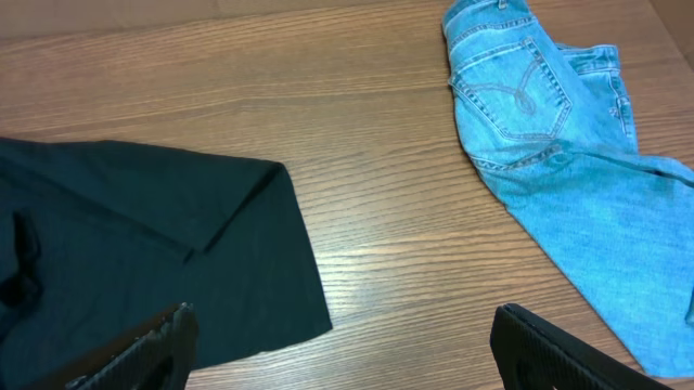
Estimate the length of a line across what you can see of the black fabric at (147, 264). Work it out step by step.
Actual size ≈ 32.1 cm
Edge pixels: (34, 264), (315, 264)
Size in the image = 315 − 34 = 281 px
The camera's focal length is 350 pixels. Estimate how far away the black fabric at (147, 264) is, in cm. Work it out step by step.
Distance from the camera = focal length × actual size / size in the image = 350 × 32.1 / 281 = 40.0 cm
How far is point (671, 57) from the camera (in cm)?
51.2
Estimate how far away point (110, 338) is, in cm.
37.1
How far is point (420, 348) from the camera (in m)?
0.372
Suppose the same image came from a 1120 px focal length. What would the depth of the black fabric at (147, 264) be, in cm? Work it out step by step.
Distance from the camera = focal length × actual size / size in the image = 1120 × 32.1 / 281 = 127.9 cm
